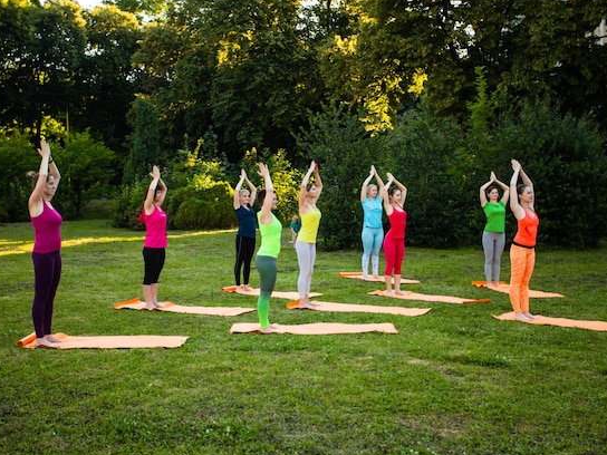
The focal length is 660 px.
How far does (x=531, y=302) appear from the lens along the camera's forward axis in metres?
10.1

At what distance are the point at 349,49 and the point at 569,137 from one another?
11.6 metres

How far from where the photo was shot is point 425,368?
6140 millimetres

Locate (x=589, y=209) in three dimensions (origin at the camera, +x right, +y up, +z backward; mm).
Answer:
(7725, 497, -18014)

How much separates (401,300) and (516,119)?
1123cm

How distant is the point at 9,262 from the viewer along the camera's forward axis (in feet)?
47.3

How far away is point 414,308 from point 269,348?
3.22m

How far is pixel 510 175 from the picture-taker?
1707 centimetres

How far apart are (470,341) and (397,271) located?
340 centimetres

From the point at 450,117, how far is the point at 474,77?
7.87ft

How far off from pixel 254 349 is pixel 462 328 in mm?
2645

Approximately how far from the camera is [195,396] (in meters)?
5.32

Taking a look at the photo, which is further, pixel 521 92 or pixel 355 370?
pixel 521 92

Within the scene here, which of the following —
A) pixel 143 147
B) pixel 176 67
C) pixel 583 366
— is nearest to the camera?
pixel 583 366

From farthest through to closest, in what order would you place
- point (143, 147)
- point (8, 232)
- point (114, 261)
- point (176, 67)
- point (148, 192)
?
point (176, 67)
point (143, 147)
point (8, 232)
point (114, 261)
point (148, 192)

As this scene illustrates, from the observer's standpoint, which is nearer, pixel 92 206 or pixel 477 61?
pixel 477 61

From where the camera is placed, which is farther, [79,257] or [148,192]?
[79,257]

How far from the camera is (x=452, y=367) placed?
6222 millimetres

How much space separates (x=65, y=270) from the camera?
13239 millimetres

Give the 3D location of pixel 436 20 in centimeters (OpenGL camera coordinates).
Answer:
(476, 739, -2368)

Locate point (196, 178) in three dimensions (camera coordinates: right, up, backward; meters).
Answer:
(-3.91, 1.78, -24.08)

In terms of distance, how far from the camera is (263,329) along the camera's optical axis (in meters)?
7.70

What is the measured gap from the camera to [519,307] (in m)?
8.70
